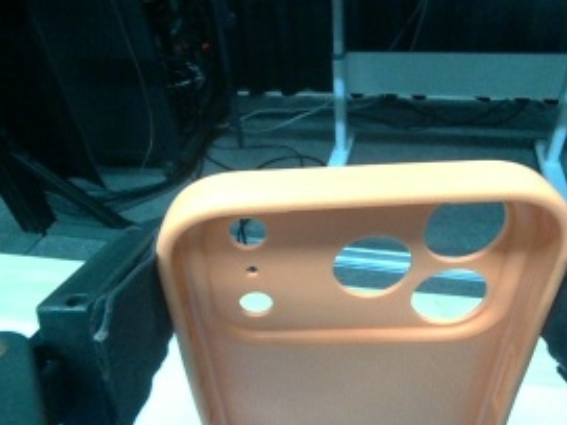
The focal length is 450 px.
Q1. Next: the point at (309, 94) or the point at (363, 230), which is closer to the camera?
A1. the point at (363, 230)

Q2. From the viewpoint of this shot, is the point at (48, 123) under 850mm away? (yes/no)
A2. no

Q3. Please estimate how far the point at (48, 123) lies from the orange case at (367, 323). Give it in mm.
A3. roughly 1539mm

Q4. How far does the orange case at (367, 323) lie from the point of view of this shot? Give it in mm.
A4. roughly 92mm

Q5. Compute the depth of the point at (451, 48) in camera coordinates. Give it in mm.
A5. roughly 1733mm

